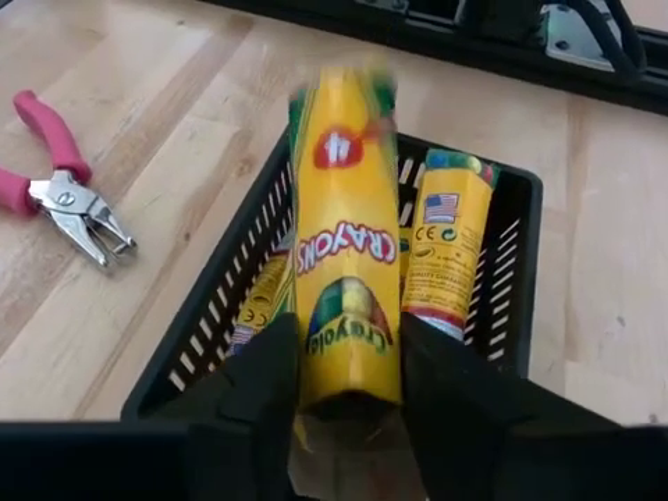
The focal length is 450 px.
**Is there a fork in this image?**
No.

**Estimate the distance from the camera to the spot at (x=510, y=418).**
61mm.

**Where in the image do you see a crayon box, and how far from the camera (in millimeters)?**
(x=338, y=251), 103mm

